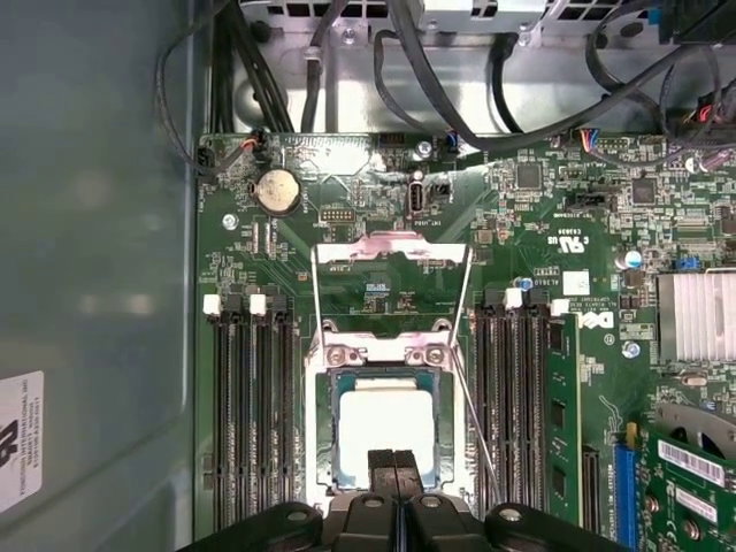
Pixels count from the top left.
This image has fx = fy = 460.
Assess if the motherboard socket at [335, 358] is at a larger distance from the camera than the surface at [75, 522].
Yes
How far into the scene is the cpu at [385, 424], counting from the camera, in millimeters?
The range from the camera to the cpu at [385, 424] is 209 millimeters.
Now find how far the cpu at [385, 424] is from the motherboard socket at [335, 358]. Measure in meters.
Between the motherboard socket at [335, 358] and the cpu at [385, 424], the distance is 0.038 meters.
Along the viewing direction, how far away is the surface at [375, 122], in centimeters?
Seen from the camera, the surface at [375, 122] lies at a depth of 23.7 centimeters.
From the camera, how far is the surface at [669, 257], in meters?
Relative to the camera, the surface at [669, 257] sits at a depth of 0.225 meters.
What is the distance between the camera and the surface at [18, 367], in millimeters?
In camera coordinates, the surface at [18, 367] has a depth of 108 millimeters.
